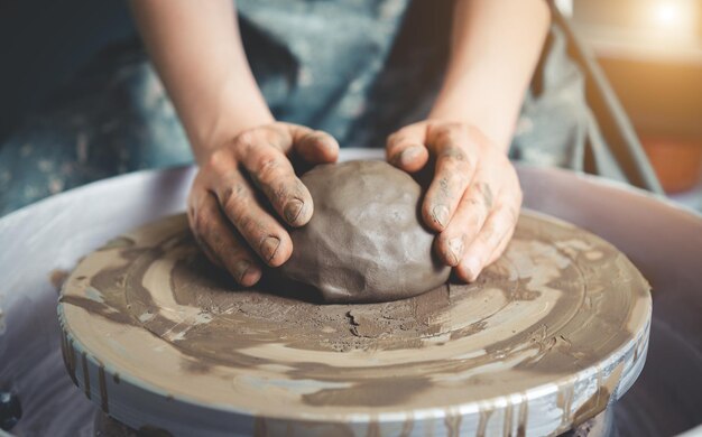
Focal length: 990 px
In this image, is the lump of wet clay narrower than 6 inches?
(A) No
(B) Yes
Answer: B
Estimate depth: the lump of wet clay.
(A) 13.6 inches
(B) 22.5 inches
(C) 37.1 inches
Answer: B
